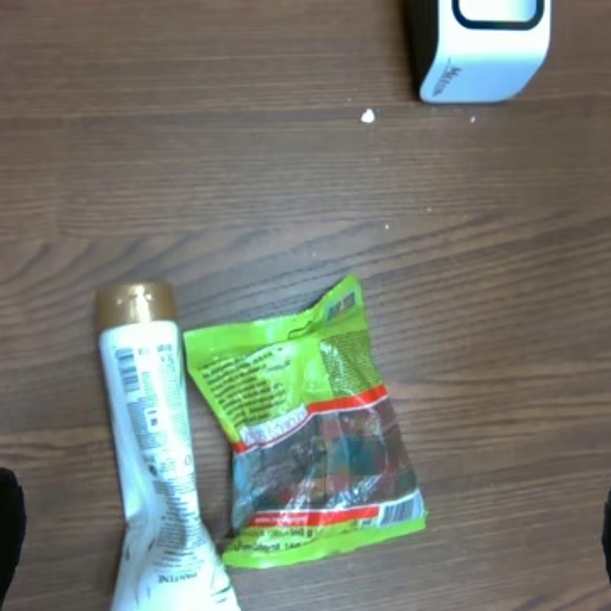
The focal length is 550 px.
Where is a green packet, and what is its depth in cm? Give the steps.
Position in the image: (282, 370)
Opposite edges: (263, 322), (330, 553)
Span in pixels = sqrt((330 - 263)**2 + (553 - 322)**2) = 241 px
True span ~ 15.2 cm
Depth = focal length * true span / span in pixels = 550 * 15.2 / 241 = 34.7 cm
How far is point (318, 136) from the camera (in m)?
0.417
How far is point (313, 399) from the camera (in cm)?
33.9
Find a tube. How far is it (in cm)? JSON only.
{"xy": [173, 577], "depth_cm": 30.4}
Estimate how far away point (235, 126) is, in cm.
40.5
